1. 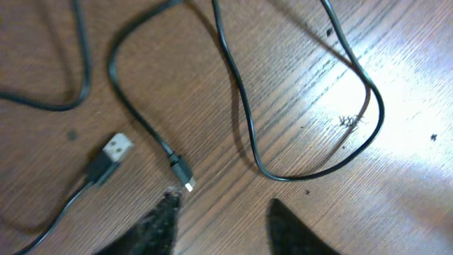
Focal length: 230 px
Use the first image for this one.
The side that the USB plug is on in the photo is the left.
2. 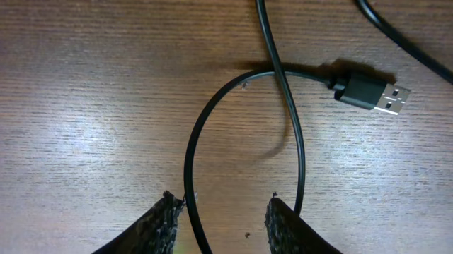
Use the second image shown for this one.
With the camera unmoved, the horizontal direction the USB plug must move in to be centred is left.
